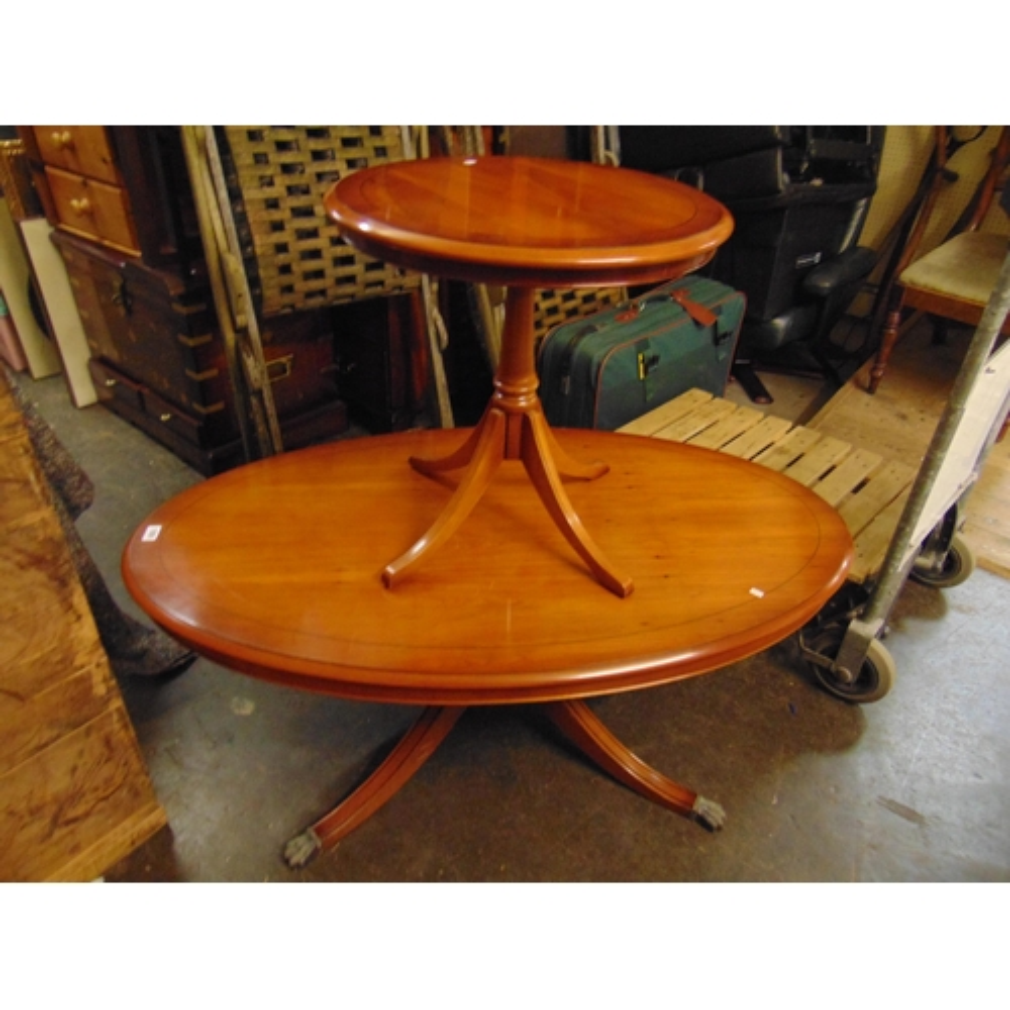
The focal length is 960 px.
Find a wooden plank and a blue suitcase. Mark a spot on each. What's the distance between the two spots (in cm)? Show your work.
Wooden plank: pixel (667, 413), depth ≈ 216.3 cm
Blue suitcase: pixel (639, 354), depth ≈ 212.5 cm
Difference in the image plane ≈ 14.4 cm
Depth difference = 216.3 − 212.5 = 3.8 cm
Total distance = √(difference in the image plane² + depth difference²) = √(14.4² + 3.8²) = 14.9 cm
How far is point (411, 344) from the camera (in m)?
2.415
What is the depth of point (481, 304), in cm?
218.4
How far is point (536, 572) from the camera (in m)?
1.444
